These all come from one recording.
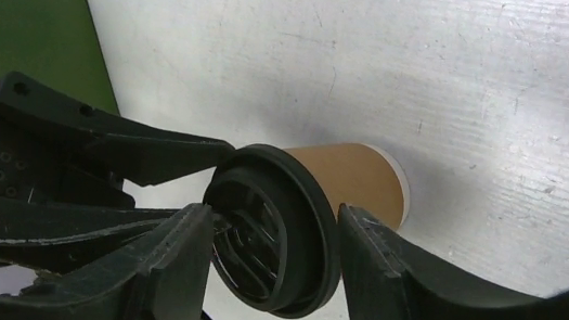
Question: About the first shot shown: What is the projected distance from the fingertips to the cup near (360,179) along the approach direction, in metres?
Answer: 0.046

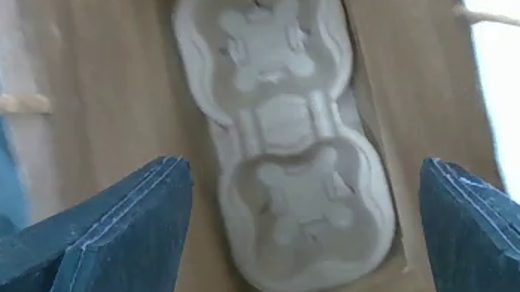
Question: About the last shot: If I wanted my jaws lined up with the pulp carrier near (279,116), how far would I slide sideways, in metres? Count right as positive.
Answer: -0.014

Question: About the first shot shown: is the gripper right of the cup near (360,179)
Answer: no

